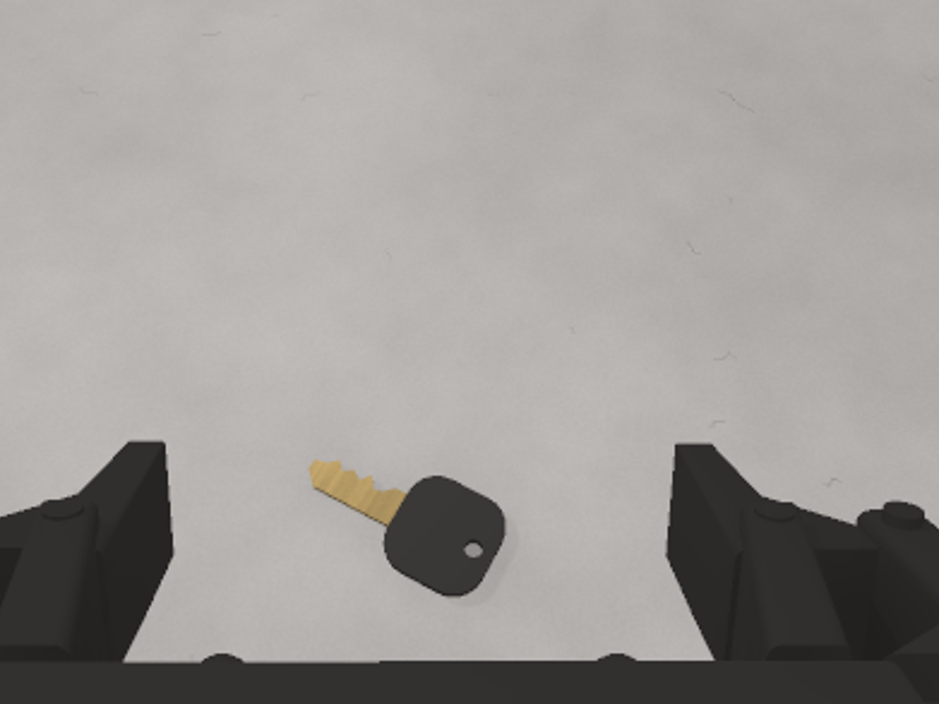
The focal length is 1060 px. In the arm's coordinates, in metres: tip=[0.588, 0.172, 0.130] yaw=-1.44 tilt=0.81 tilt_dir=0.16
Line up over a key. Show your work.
Key: at (423, 524)
Going straight down, the gripper lands at: (431, 638)
Error right in the picture ≈ -0.002 m
Error up in the picture ≈ 0.024 m
Picture right, in the arm's axes = (cos(yaw), sin(yaw)) = (cos(-1.44), sin(-1.44)) = (0.130, -0.991)
Picture up, in the arm's axes = (-sin(yaw), cos(yaw)) = (0.991, 0.130)
Move = error right * picture right + error up * picture up = -0.002 * (0.130, -0.991) + 0.024 * (0.991, 0.130) = (0.024, 0.005) m
Target = tip + move = (0.588, 0.172) + (0.024, 0.005) = (0.612, 0.177) m
Distance to move = sqrt(0.024^2 + 0.005^2) = 0.025 m
Lined up to begin with (within 0.02 m)? 0.025 >= 0.02, so no
